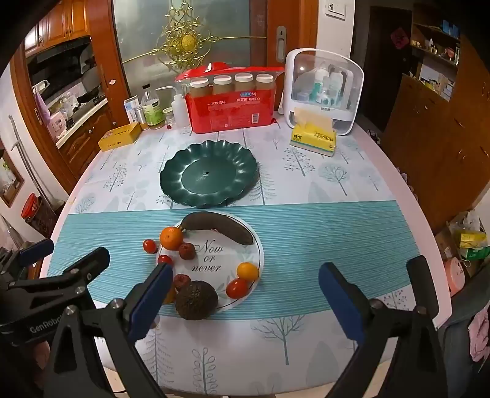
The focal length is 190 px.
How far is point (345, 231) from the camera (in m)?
0.354
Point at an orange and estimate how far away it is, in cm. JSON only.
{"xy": [171, 237], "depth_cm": 31.6}
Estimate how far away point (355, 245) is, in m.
0.333
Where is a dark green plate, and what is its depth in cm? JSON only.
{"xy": [205, 174], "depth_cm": 45.5}
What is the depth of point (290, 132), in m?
0.589
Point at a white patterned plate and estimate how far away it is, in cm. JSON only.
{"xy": [220, 254], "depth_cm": 33.4}
